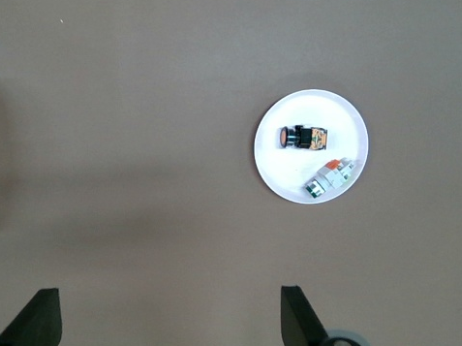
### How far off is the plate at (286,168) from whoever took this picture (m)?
It's about 0.620m away.

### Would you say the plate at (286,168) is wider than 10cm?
yep

